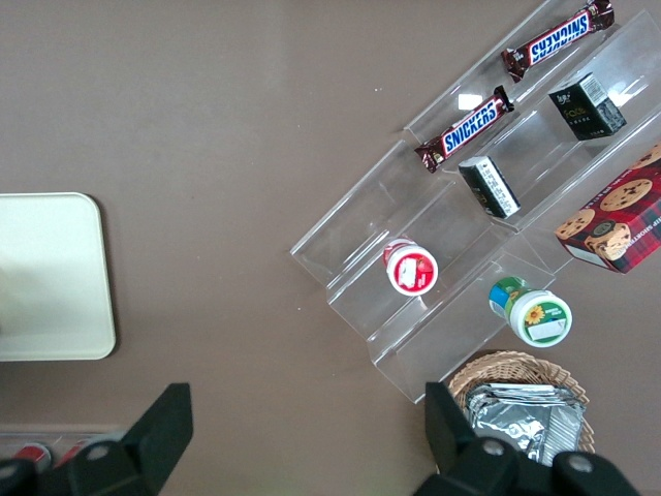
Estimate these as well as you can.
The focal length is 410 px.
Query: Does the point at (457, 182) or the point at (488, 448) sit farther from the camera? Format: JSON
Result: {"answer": "point at (457, 182)"}
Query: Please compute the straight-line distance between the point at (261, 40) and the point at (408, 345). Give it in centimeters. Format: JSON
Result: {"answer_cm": 45.0}
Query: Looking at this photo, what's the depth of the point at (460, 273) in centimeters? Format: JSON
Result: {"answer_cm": 58.7}
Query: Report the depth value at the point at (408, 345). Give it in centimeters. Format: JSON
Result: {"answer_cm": 53.2}
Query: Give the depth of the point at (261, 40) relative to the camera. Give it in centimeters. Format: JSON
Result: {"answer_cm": 55.4}
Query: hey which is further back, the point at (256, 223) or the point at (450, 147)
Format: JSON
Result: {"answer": "point at (256, 223)"}
